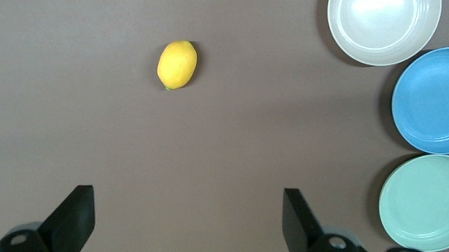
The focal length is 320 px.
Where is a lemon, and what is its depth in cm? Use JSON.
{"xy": [178, 60], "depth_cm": 53.6}
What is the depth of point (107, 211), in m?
0.632
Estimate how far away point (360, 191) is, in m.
0.622
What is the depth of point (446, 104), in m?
0.589
